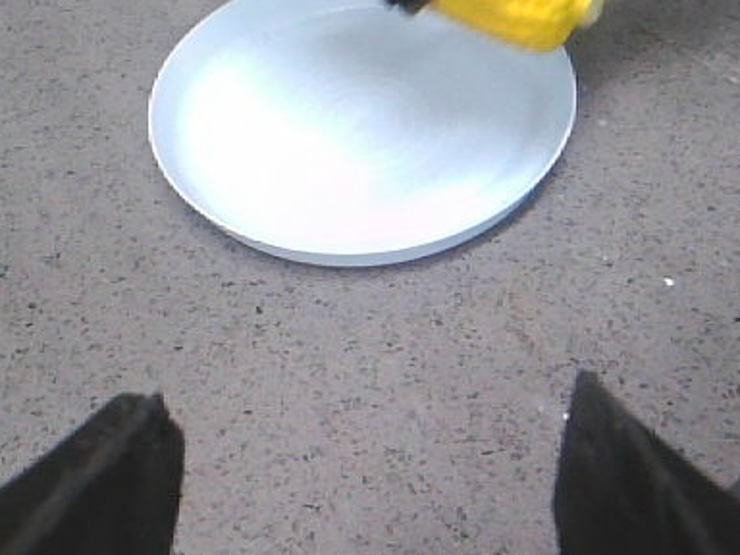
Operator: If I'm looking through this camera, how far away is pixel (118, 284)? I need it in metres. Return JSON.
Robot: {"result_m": 0.373}
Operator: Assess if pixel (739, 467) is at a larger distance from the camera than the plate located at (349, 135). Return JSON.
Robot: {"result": false}
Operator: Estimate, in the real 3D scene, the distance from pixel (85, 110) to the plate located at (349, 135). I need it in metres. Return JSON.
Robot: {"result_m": 0.127}
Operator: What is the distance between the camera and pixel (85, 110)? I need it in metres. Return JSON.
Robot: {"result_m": 0.437}
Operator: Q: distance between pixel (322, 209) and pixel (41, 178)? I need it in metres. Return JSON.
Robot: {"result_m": 0.129}
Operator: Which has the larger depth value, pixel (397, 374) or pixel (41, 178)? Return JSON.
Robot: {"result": "pixel (41, 178)"}
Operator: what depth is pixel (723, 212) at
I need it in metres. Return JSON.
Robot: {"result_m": 0.369}
